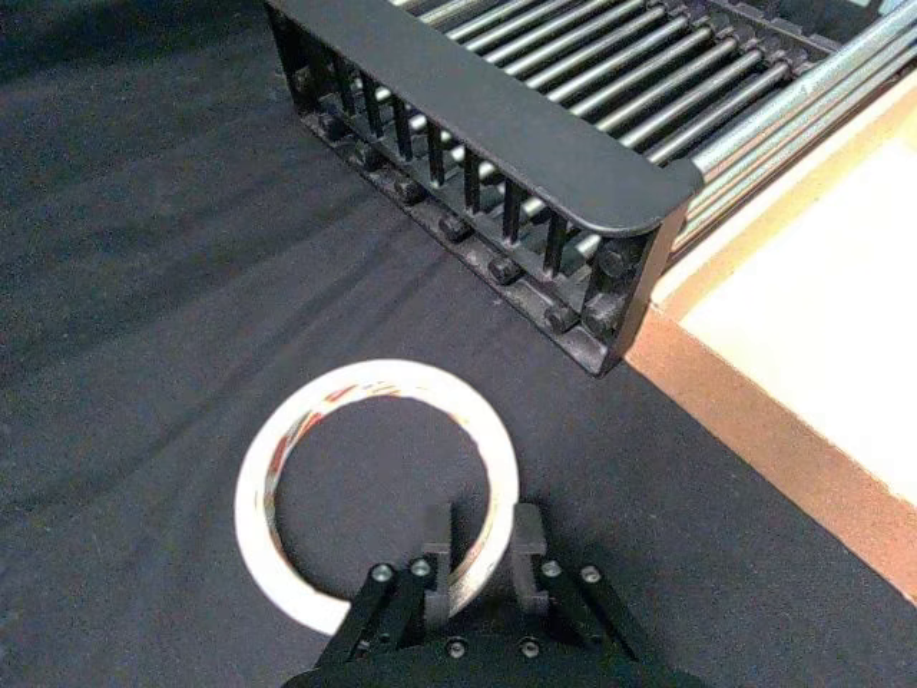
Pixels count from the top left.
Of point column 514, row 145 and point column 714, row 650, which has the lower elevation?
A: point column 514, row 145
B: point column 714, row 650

B

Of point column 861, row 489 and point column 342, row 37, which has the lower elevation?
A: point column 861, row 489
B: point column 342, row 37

A

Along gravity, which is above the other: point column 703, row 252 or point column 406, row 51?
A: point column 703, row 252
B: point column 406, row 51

B

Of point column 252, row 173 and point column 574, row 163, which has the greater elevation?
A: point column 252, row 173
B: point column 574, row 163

B

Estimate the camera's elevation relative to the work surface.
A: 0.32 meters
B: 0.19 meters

B

